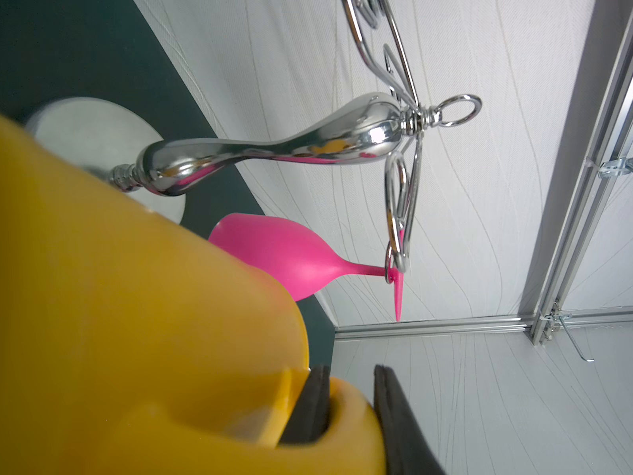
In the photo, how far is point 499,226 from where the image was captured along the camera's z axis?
0.49 meters

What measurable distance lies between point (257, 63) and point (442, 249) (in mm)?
481

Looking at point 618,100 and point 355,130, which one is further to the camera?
point 618,100

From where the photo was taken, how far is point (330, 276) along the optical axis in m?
0.26

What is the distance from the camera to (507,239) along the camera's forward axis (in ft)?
1.66

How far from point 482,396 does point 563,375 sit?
20.1 centimetres

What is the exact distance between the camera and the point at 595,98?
0.32m

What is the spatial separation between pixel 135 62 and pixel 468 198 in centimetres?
52.7

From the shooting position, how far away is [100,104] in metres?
0.28

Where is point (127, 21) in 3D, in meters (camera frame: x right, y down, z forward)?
(-0.222, -0.239, 0.338)

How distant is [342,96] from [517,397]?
751 millimetres

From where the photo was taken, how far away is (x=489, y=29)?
11.70 inches

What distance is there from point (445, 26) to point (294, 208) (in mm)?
382

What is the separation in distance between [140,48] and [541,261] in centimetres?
77.2

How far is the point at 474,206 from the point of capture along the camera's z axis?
0.47 metres

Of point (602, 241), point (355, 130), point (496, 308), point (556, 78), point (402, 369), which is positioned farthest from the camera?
point (402, 369)

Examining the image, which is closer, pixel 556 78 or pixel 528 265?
pixel 556 78

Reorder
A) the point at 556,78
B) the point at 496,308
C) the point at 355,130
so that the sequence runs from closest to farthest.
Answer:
the point at 355,130
the point at 556,78
the point at 496,308

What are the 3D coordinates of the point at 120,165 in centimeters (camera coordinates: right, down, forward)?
(-19.3, -6.8, 28.9)

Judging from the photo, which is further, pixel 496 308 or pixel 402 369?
pixel 402 369

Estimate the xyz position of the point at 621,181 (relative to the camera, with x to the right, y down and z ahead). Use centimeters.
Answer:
(50.0, -8.6, 37.8)

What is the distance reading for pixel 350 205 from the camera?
0.54 m

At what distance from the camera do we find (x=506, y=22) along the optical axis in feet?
0.95
